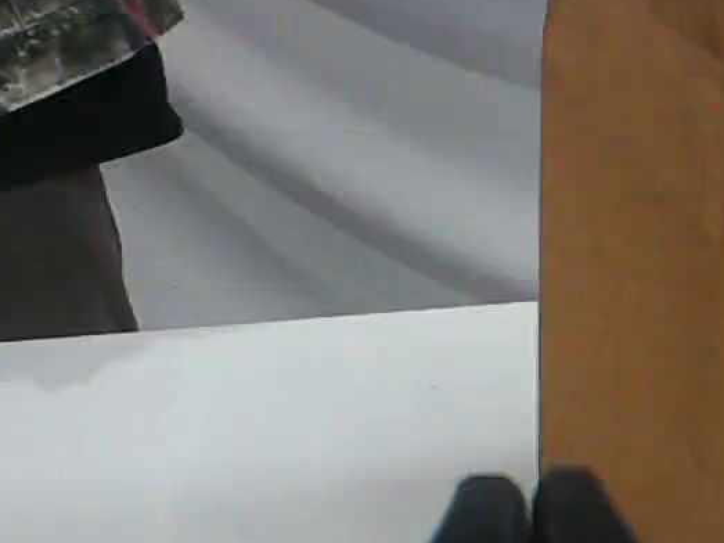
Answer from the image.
In terms of distance to the camera, which is greater: point (277, 204) or point (222, 412)?
A) point (277, 204)
B) point (222, 412)
A) point (277, 204)
Not the pixel distance, the real one: how far is point (350, 123) from point (222, 412)?
A) 7 cm
B) 67 cm
C) 15 cm
D) 31 cm
B) 67 cm
Need to know how much deeper point (56, 341) is than point (75, 35).
A) 14 cm
B) 10 cm
B) 10 cm
Tell me: point (280, 438) or point (350, 123), which is nearer the camera?
A) point (350, 123)
B) point (280, 438)
B) point (280, 438)
Distance of point (355, 222) from the lens?
A) 129 cm
B) 373 cm
C) 219 cm
A) 129 cm
Can you estimate how far point (277, 204) is from point (56, 341)?
A) 59 cm
B) 105 cm
A) 59 cm
